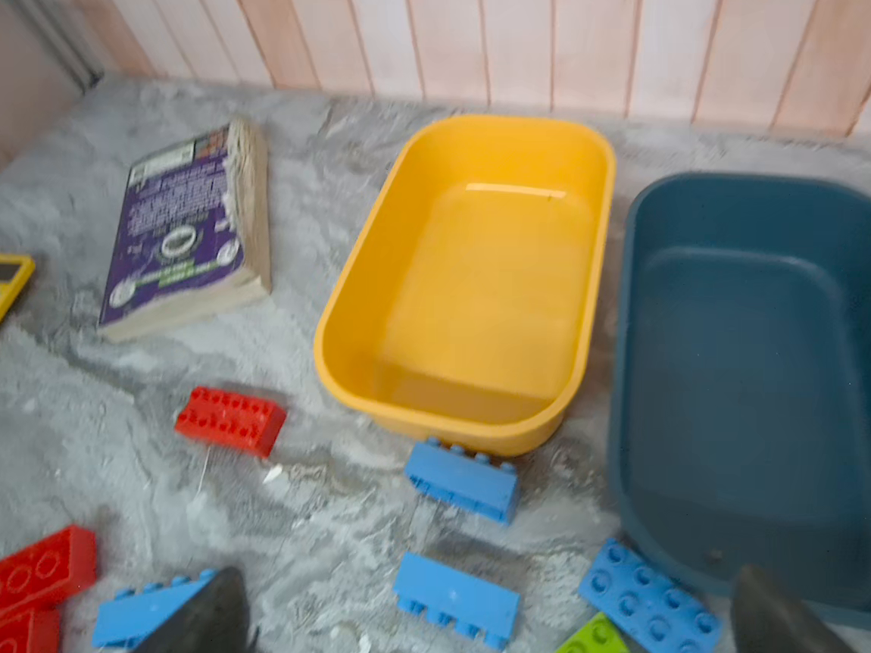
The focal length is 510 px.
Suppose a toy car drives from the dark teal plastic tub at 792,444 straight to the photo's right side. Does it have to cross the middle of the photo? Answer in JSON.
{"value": "no"}
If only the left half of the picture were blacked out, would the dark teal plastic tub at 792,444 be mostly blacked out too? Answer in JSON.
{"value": "no"}
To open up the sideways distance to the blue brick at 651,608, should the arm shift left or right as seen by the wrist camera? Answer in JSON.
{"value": "left"}
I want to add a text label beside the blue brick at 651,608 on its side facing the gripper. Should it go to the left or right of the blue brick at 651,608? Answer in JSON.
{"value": "left"}
